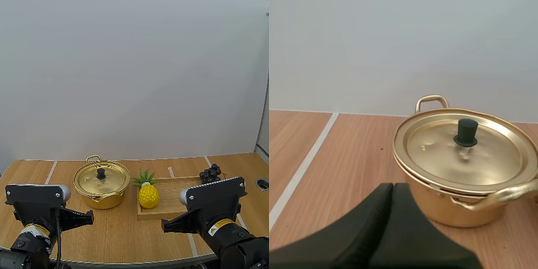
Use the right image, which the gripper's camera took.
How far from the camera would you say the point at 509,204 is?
Approx. 30.1 cm.
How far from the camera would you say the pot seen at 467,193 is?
Approx. 21.4 cm.
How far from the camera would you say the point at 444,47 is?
Approx. 42.4 cm.
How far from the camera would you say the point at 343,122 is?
Approx. 47.2 cm.
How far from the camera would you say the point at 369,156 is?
Approx. 38.4 cm.
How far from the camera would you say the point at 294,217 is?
Approx. 28.3 cm.
